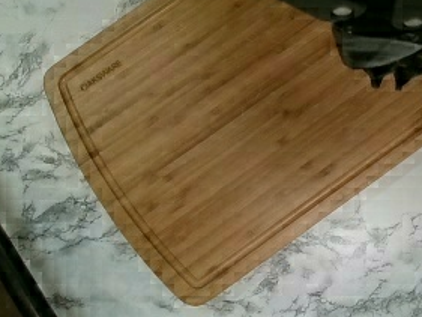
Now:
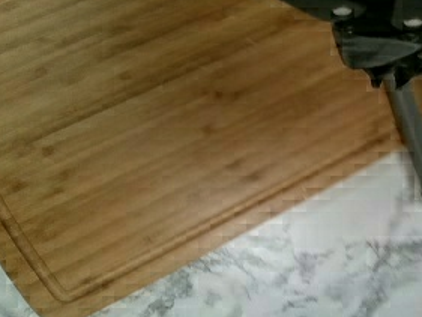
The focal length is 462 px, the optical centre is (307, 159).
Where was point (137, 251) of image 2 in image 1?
[244, 243]
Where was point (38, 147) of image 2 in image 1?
[161, 176]
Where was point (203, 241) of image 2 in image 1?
[292, 228]
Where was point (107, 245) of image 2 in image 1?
[222, 241]
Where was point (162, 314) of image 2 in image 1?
[271, 289]
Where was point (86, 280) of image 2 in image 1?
[210, 269]
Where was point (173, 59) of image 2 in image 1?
[247, 90]
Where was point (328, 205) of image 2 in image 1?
[390, 186]
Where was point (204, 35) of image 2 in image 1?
[268, 66]
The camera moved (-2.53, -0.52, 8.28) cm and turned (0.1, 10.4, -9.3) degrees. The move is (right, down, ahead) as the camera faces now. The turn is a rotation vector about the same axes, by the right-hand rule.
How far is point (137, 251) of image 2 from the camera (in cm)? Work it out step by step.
In image 1: (244, 243)
Lens distortion: small
With the camera's turn undone = (244, 243) rotated by (-0.1, -10.4, 9.3) degrees = (142, 229)
Shift in y = 229 - 251 = -22 px
Pixels from centre = 229 - 159 = 70 px
Depth = (focal length * move down - pixels from centre * move ahead) / shift = (462 * (-0.52) - 70 * 8.28) / (-22) = (-240.24 - 579.6) / (-22) = -819.84 / (-22) = 37.3 cm
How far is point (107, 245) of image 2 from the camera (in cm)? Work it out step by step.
In image 1: (222, 241)
Lens distortion: small
With the camera's turn undone = (222, 241) rotated by (-0.1, -10.4, 9.3) degrees = (118, 224)
Shift in y = 224 - 245 = -21 px
Pixels from centre = 224 - 159 = 65 px
Depth = (focal length * move down - pixels from centre * move ahead) / shift = (462 * (-0.52) - 65 * 8.28) / (-21) = (-240.24 - 538.2) / (-21) = -778.44 / (-21) = 37.1 cm
